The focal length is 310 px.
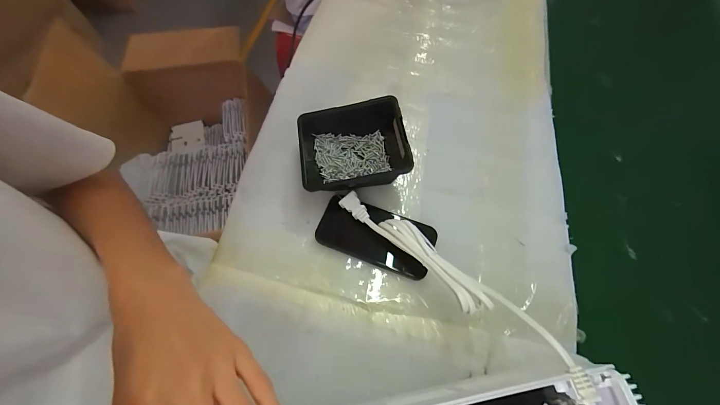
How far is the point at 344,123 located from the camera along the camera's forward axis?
17.97 inches

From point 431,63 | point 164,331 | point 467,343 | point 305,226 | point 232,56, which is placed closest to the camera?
point 164,331

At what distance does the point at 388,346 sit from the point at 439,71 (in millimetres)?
467

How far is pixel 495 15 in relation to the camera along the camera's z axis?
0.600 m

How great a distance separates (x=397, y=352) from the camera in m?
0.347

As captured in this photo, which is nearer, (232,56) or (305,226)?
(305,226)

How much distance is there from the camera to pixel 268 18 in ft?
3.560

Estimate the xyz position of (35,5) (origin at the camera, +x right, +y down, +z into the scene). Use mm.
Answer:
(-1264, -767, 1194)

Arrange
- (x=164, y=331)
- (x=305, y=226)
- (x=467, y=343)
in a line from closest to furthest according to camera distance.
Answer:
(x=164, y=331), (x=467, y=343), (x=305, y=226)

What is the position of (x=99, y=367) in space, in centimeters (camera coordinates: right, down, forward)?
(-25.9, 16.3, 30.3)

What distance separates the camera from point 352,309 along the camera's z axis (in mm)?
363

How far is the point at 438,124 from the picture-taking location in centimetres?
49.6

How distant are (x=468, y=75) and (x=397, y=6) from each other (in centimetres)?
21.6

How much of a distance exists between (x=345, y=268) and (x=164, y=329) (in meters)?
0.215

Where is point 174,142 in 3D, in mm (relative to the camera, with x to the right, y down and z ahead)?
(-757, -245, 1251)

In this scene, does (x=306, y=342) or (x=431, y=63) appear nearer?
(x=306, y=342)

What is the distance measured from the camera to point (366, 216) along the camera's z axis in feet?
1.287

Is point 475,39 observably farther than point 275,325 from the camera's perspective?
Yes

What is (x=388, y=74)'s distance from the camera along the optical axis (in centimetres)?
55.9

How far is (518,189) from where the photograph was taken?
45.5cm

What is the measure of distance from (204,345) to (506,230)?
1.225 ft

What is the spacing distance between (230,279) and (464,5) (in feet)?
2.213
